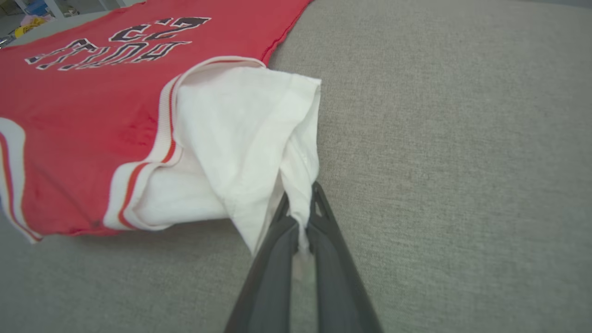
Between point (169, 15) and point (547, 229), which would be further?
point (169, 15)

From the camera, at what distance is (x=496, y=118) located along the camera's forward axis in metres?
0.154

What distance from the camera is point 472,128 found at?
15.2 centimetres

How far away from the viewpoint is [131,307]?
0.129 m

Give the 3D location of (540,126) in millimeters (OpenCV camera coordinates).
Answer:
(167, -27, 147)

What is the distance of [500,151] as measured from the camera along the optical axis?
0.462ft

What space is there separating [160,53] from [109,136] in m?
0.117

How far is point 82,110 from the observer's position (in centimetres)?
18.4

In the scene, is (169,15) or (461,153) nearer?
(461,153)

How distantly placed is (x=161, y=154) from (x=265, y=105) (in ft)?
0.235

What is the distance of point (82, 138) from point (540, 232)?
29.9 cm

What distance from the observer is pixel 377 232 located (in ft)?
0.415

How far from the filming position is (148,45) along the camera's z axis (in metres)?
0.249

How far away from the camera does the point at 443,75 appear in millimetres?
181

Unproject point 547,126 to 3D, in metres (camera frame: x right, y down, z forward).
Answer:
(0.173, -0.028, 0.147)

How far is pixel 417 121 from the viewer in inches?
6.28

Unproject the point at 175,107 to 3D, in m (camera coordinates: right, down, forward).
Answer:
(-0.073, -0.036, 0.138)

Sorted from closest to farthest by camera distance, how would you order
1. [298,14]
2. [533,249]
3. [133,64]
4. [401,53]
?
[533,249] < [401,53] < [133,64] < [298,14]

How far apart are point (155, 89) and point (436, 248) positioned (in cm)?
23.0

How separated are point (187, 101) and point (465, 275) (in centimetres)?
17.7

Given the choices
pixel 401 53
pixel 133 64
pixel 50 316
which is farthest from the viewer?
pixel 133 64

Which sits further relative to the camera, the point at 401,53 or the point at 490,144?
the point at 401,53

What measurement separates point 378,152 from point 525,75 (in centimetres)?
14.7
